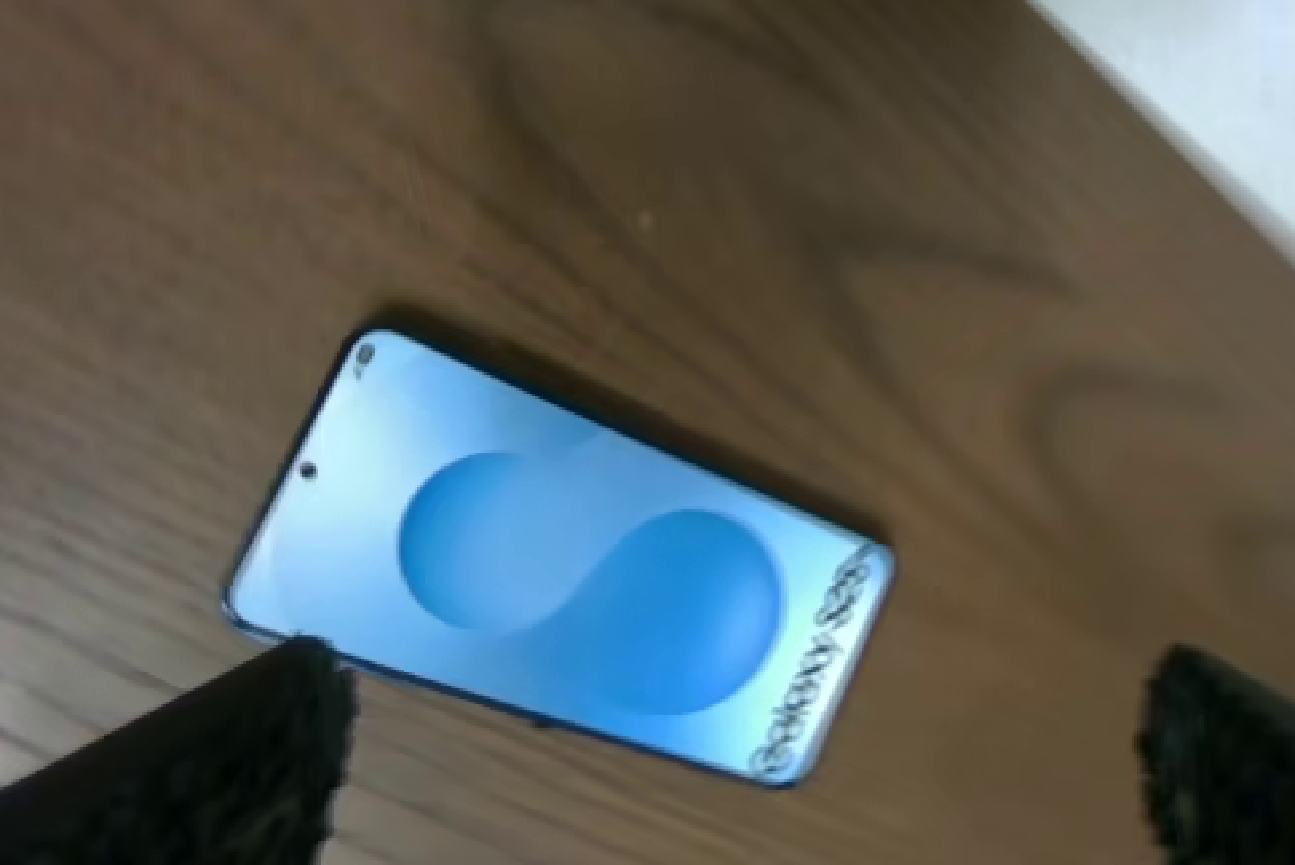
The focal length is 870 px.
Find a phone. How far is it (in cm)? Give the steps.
Position in the image: (523, 561)
Endpoints: (286, 463), (842, 695)
Size in pixels = sqrt((842 - 286)**2 + (695 - 463)**2) = 602 px
True size ~ 15.4 cm
Depth = focal length * true size / size in pixels = 870 * 15.4 / 602 = 22.3 cm
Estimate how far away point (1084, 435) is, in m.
0.285
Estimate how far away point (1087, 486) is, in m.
0.286
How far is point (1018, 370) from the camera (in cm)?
27.2
